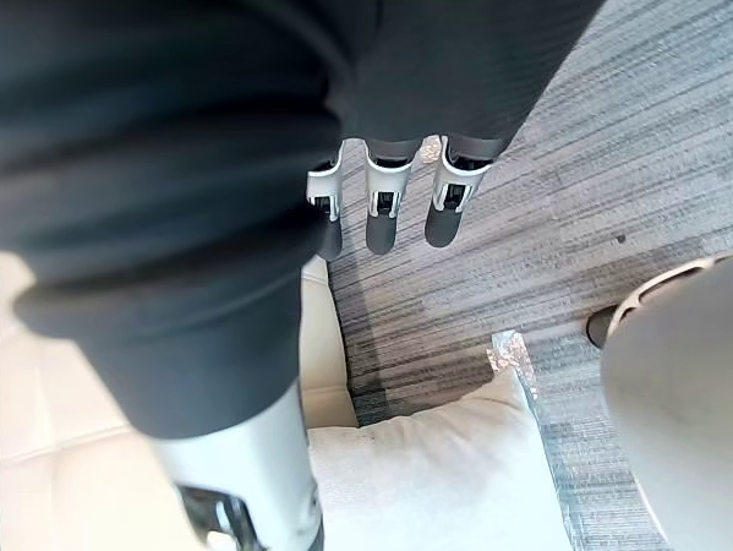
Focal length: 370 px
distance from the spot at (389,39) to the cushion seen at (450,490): 45 cm
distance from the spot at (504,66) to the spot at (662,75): 60 cm
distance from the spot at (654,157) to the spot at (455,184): 51 cm
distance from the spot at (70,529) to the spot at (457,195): 59 cm
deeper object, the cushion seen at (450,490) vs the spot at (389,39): the cushion seen at (450,490)
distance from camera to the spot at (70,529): 43 cm
